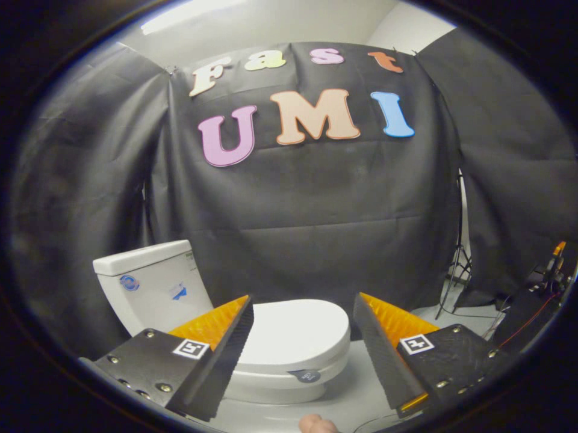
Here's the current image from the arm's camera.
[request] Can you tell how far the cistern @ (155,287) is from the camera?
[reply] Roughly 39.8 centimeters.
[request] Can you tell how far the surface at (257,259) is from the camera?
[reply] Roughly 83.8 centimeters.
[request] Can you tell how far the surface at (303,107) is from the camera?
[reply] Roughly 76.0 centimeters.
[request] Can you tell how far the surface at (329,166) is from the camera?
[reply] Roughly 77.8 centimeters.
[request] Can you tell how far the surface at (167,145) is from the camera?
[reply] Roughly 82.2 centimeters.
